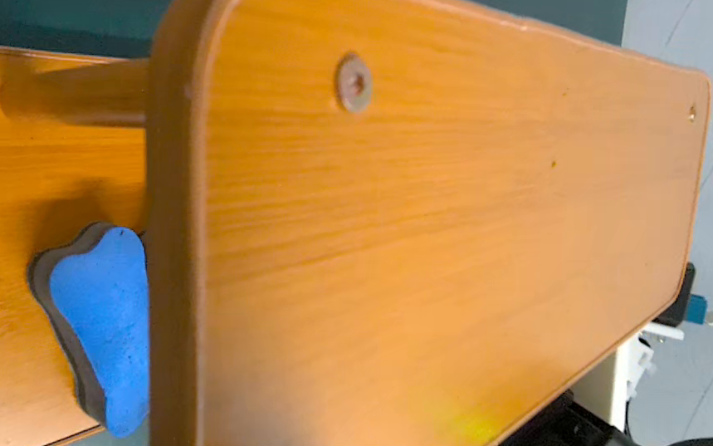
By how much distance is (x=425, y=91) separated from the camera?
0.107 metres

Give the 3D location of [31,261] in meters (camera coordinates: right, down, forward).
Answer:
(-0.113, 0.012, 0.173)

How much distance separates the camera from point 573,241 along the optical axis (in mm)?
182

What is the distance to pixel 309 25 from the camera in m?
0.081

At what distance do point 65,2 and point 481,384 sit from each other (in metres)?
0.173

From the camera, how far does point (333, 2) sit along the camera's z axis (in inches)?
3.32

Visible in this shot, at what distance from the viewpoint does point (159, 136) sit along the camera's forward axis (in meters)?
0.068

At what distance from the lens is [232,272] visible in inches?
2.90

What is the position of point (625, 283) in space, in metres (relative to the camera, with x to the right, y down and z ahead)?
(0.090, 0.020, 0.229)

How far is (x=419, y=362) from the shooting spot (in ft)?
0.384

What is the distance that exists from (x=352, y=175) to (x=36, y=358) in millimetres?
151

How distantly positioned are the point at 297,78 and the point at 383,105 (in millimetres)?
21

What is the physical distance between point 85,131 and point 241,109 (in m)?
0.138

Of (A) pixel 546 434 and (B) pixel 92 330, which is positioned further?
(A) pixel 546 434

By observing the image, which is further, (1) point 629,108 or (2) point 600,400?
(2) point 600,400

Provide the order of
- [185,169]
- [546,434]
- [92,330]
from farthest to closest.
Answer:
[546,434]
[92,330]
[185,169]

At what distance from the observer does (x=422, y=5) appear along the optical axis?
0.102 m

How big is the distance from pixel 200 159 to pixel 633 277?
0.207 metres

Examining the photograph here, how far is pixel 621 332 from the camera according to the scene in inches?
9.28

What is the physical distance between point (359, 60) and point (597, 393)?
257 millimetres

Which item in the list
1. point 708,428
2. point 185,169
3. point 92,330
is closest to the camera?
point 185,169

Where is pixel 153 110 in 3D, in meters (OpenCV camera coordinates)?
(-0.027, -0.014, 0.069)

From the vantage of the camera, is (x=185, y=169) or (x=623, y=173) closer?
(x=185, y=169)
